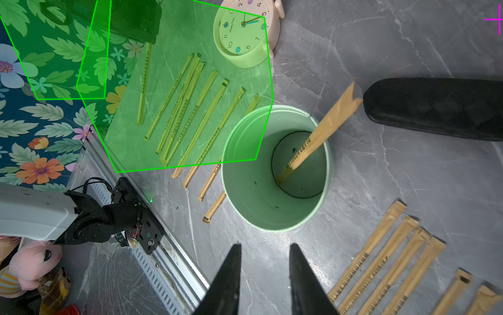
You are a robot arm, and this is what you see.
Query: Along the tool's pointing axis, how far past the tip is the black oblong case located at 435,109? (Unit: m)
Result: 0.145 meters
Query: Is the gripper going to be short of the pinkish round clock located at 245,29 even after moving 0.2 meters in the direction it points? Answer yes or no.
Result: yes
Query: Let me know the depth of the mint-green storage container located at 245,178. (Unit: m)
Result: 0.216 meters
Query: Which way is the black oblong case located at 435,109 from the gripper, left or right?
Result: right
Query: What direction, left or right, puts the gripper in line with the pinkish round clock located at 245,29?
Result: left
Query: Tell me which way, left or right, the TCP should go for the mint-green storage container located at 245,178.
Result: left
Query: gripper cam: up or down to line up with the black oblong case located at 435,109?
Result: up
